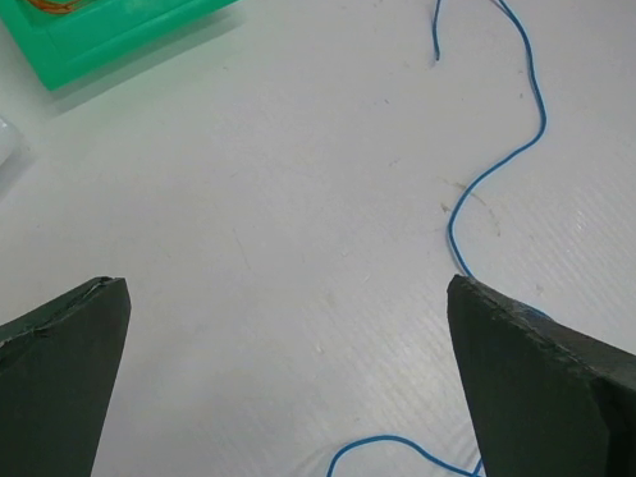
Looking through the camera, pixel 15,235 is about 0.277 m away.
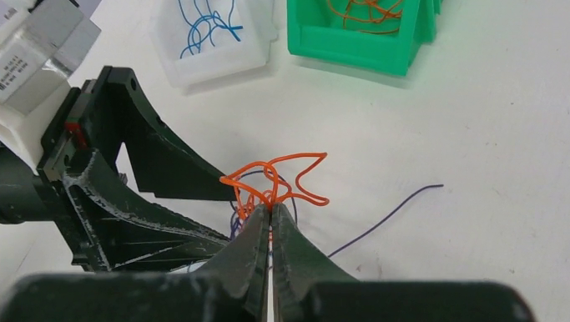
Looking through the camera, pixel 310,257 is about 0.089 m away.
